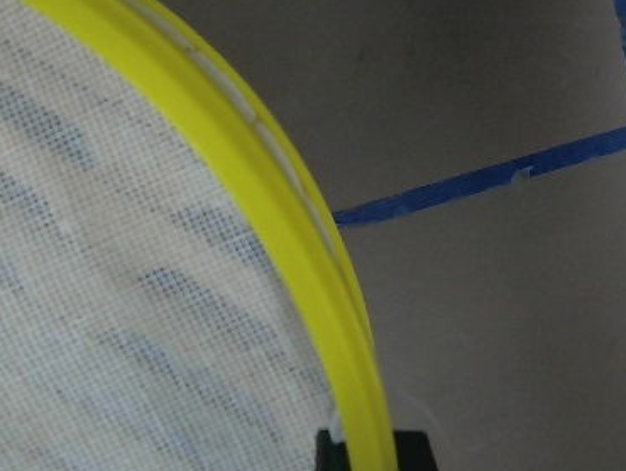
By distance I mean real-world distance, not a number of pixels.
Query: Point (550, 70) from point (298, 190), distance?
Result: 23.6 centimetres
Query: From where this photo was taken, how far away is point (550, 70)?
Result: 33.1 centimetres
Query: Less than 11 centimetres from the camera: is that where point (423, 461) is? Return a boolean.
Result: false
